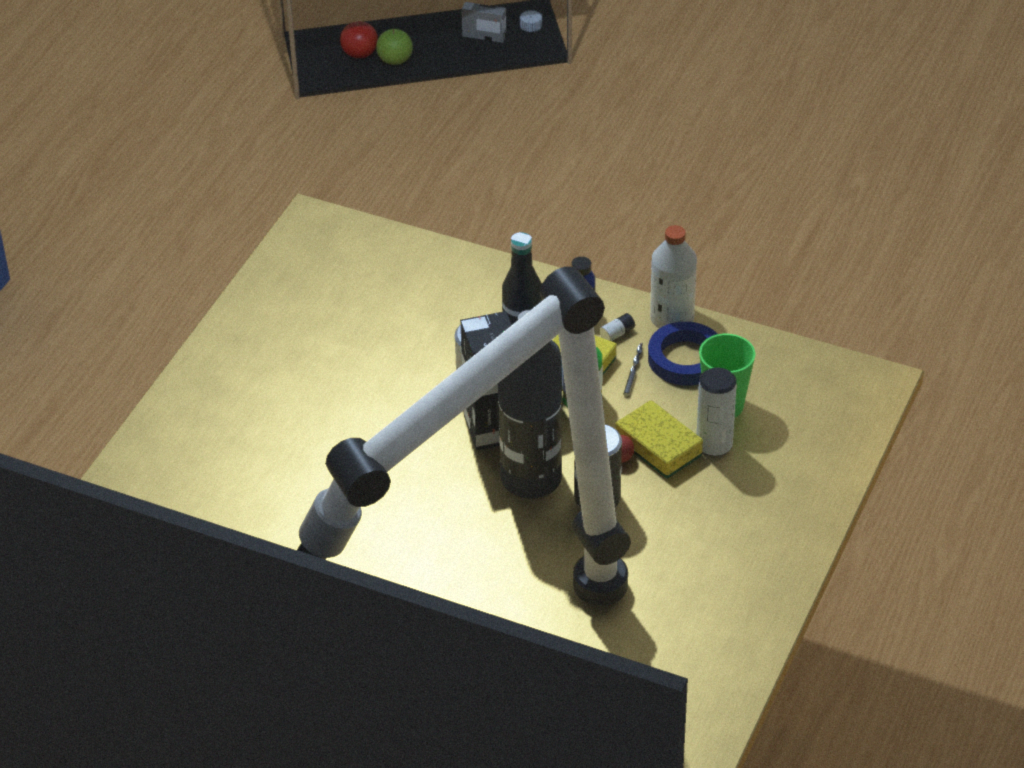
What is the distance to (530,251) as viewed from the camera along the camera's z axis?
12.559 ft

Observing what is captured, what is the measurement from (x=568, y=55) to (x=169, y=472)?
1.931 meters

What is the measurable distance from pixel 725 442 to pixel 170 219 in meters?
1.704

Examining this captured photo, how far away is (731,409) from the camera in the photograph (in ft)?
12.364

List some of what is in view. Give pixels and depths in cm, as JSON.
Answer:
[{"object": "bottle", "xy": [532, 424], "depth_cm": 366.8}]

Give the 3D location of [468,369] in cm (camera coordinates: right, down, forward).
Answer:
(-5.2, -1.7, 318.8)

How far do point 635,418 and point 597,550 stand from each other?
347 millimetres

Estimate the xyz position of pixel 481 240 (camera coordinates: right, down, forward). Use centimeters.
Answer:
(-5.9, -27.6, 509.2)

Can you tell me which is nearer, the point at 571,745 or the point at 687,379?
the point at 571,745

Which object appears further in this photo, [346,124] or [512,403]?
[346,124]

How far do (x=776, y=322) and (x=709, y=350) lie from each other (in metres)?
1.081

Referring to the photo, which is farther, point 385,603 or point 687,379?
point 687,379

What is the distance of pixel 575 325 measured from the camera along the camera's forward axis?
3.232 m

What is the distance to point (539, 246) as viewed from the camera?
507.7cm

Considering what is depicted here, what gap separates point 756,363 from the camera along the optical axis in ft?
13.001

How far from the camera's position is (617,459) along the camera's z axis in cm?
368.6

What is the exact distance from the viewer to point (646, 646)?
11.730 feet

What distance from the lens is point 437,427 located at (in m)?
3.173
